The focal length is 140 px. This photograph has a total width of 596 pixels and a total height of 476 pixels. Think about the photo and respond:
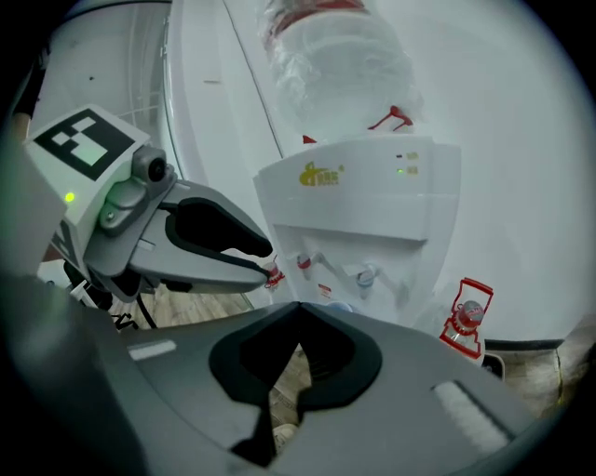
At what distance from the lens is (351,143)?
12.1cm

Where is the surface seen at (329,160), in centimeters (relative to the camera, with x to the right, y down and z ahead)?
(3.2, -8.3, 14.2)

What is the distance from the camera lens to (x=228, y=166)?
23.43 inches

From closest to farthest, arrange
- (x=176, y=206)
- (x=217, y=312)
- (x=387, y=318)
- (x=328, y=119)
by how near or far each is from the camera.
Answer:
(x=176, y=206), (x=328, y=119), (x=387, y=318), (x=217, y=312)

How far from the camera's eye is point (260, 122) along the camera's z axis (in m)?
0.467

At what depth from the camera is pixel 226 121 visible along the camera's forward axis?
52.7 centimetres

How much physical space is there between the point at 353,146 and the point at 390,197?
2.46 inches

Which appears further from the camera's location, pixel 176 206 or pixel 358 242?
pixel 358 242

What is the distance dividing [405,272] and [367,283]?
64 millimetres

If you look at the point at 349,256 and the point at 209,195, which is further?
the point at 349,256

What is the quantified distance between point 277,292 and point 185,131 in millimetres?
788

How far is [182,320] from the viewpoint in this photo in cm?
100.7

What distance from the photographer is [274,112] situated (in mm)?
410

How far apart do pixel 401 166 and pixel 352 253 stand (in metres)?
0.152

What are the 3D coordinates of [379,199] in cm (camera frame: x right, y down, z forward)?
(8.1, -3.7, 13.0)

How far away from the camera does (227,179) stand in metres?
0.606

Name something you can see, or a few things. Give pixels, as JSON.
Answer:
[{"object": "clear bottle", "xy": [335, 66]}]

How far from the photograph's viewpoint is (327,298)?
33.7cm
